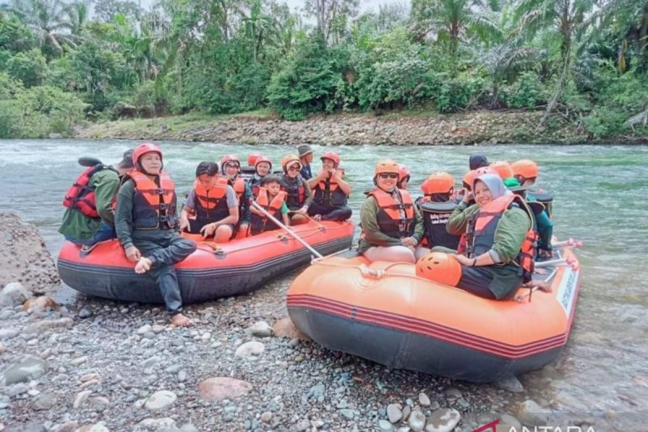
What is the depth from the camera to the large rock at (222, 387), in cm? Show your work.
Edge pixels: (198, 392), (252, 385)
Actual span parallel to the image plane ~ 31.5 cm
Apparent span = sqrt((252 - 198)**2 + (392 - 385)**2) = 54 px
Focal length ~ 490 px
Depth = focal length * actual span / apparent span = 490 * 31.5 / 54 = 285.8 cm
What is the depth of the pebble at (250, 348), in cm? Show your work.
Edge pixels: (235, 350), (265, 346)
Actual span parallel to the image plane ~ 20.6 cm
Apparent span = sqrt((265 - 235)**2 + (350 - 346)**2) = 30 px
Depth = focal length * actual span / apparent span = 490 * 20.6 / 30 = 336.5 cm
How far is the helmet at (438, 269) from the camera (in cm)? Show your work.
Edge pixels: (415, 269), (461, 269)
Actual span parallel to the image plane ~ 28.1 cm
Apparent span = 461 - 415 = 46 px
Depth = focal length * actual span / apparent span = 490 * 28.1 / 46 = 299.3 cm
